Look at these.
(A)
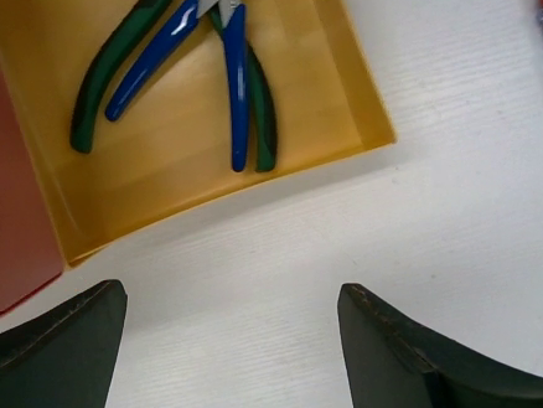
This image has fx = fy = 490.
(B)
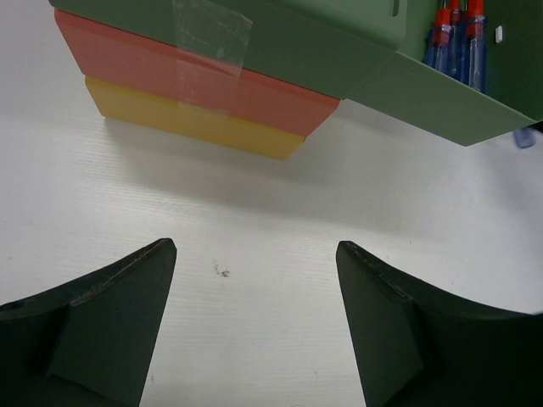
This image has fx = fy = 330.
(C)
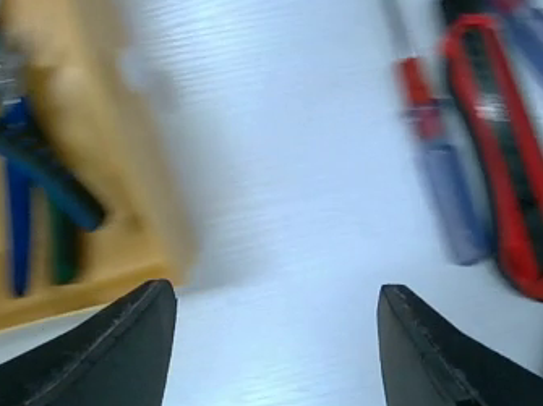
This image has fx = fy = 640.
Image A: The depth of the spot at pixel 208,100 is 30.2 cm.
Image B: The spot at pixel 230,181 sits 35.8 cm from the camera.
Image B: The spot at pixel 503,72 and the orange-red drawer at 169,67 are 25.0 cm apart.
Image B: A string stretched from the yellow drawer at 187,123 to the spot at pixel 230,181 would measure 7.6 cm.
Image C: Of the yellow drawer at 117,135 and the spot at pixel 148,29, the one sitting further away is the spot at pixel 148,29.
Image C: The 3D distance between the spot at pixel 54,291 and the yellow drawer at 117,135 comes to 11.1 cm.
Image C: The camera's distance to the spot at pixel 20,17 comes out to 30.7 cm.
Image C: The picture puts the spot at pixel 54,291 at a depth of 31.6 cm.
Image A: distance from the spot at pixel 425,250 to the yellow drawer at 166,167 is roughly 17.4 cm
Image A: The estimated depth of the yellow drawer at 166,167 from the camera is 30.4 cm.
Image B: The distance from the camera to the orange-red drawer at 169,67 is 22.8 cm.
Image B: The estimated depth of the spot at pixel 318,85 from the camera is 22.5 cm.
